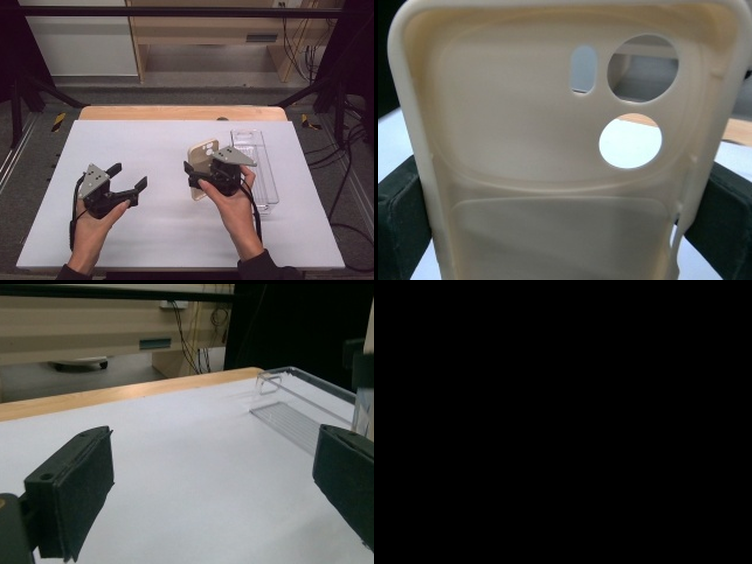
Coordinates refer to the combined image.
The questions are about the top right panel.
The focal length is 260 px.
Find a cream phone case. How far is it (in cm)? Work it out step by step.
Position in the image: (565, 155)
Endpoints: (411, 142), (719, 142)
Span in pixels = 719 - 411 = 308 px
Actual span ≈ 7.8 cm
Distance = focal length * actual span / span in pixels = 260 * 7.8 / 308 = 6.6 cm
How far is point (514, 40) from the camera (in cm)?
6.0
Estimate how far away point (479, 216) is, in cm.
7.9
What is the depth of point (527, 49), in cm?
6.1
